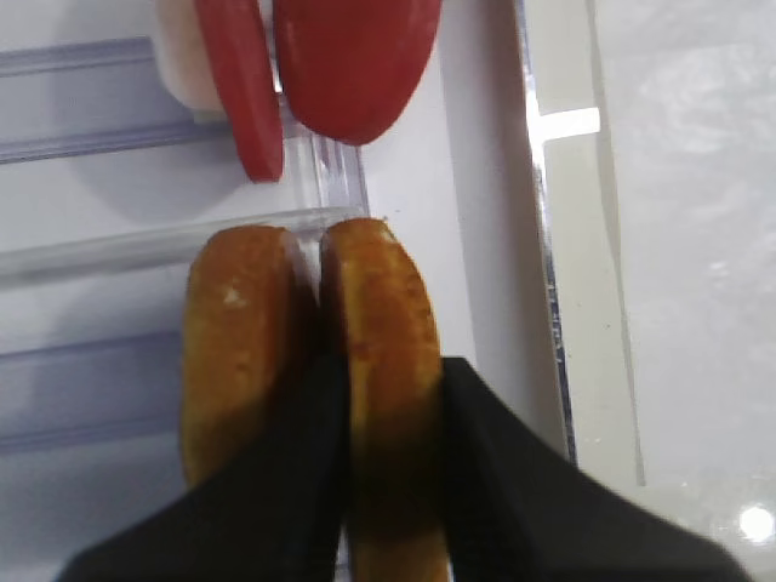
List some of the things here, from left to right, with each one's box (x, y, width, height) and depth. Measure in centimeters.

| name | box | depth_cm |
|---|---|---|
| clear plastic container | [0, 0, 367, 582] | 20.3 |
| orange-brown plastic object | [182, 226, 138, 260] | 11.5 |
| red plastic object | [196, 0, 88, 182] | 12.7 |
| red plastic object | [274, 0, 167, 146] | 15.3 |
| orange-brown plastic object | [321, 219, 126, 363] | 10.6 |
| white paper sheet | [597, 0, 179, 484] | 21.0 |

